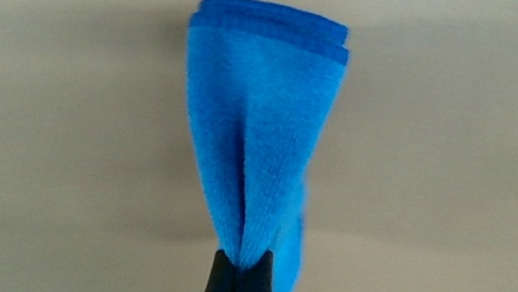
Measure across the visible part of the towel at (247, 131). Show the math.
Actual size ~ 8.5 cm
Opposite edges: (222, 247), (277, 3)
Size in the image = sqrt((277 - 222)**2 + (247 - 3)**2) = 250 px
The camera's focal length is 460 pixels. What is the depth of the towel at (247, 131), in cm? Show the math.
Distance from the camera = focal length * actual size / size in the image = 460 * 8.5 / 250 = 15.6 cm
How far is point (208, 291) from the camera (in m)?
0.132
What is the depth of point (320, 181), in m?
0.304
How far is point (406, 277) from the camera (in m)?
0.317
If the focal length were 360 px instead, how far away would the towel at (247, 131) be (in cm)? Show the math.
Distance from the camera = focal length * actual size / size in the image = 360 * 8.5 / 250 = 12.2 cm
